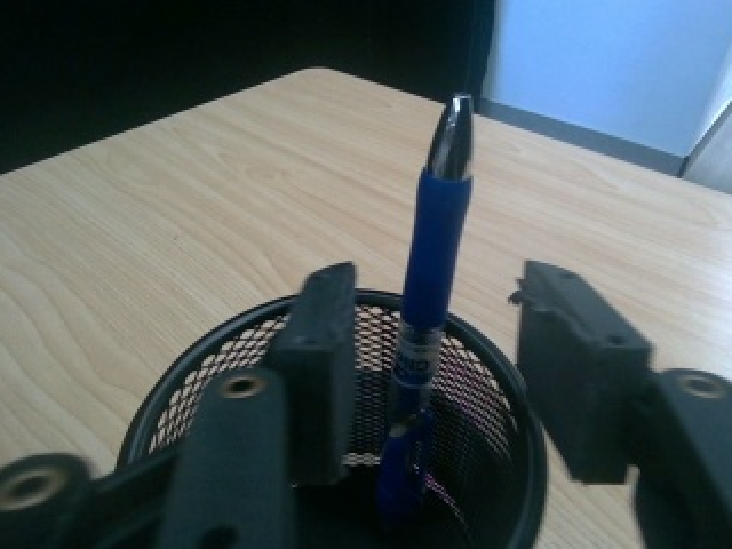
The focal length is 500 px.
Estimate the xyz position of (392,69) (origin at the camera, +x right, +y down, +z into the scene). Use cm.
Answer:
(8.2, -61.6, 149.1)

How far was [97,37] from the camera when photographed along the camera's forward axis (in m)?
0.99

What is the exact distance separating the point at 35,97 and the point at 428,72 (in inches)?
38.20

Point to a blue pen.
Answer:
(433, 229)

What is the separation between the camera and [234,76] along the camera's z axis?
4.055 ft

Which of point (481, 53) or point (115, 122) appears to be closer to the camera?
point (115, 122)

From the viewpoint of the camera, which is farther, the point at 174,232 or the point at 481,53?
the point at 481,53

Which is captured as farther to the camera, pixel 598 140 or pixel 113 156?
pixel 598 140

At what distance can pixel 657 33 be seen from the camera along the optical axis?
4.557ft

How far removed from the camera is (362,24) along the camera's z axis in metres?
1.44

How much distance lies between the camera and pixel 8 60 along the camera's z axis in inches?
35.57

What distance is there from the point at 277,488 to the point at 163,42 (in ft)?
4.01

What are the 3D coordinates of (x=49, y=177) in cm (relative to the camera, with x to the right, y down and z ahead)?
(-24.6, -7.6, 40.1)

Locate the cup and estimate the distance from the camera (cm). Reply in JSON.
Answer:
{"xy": [197, 367], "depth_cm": 11.4}

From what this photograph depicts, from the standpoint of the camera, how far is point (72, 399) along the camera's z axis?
0.24m

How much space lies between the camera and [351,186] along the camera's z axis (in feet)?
1.23

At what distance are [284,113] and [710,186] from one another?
1521mm

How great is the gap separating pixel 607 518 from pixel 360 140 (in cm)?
34.0

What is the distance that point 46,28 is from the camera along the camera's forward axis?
92.5 cm
